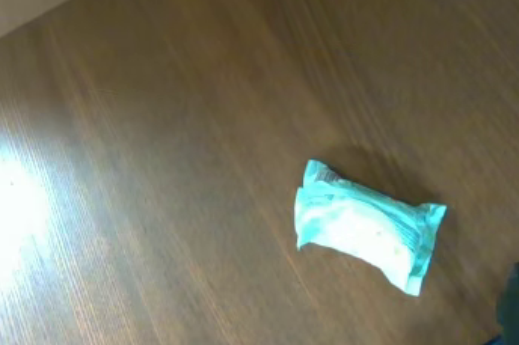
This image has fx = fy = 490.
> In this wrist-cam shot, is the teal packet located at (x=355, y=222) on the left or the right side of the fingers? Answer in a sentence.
In this image, the teal packet located at (x=355, y=222) sits on the gripper's right.
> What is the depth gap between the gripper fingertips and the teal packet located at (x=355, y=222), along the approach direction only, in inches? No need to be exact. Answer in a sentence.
In the gripper's forward direction, the gap from the tips to the teal packet located at (x=355, y=222) measures 10in.
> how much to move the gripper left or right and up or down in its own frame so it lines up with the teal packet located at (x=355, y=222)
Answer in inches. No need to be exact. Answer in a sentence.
The sideways and vertical offset from the gripper's axis to the teal packet located at (x=355, y=222) is 3in right and 7in down.
